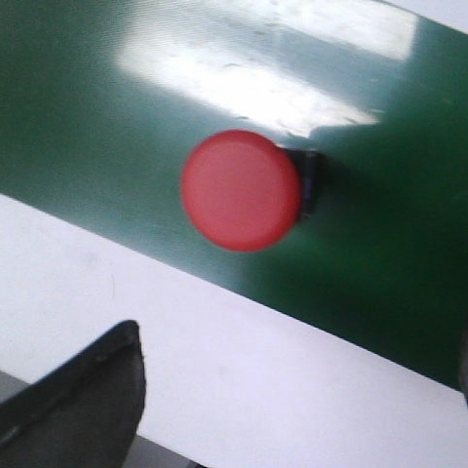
Say whether the red button is left of the gripper. Format: JSON Answer: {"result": true}
Still short of the red button after the jaws advance 0.05 m straight ahead? Format: JSON Answer: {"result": false}
Along the gripper frame's vertical axis, how far is the red button from where the gripper points, in m? Format: JSON Count up as positive. Answer: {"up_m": 0.035}
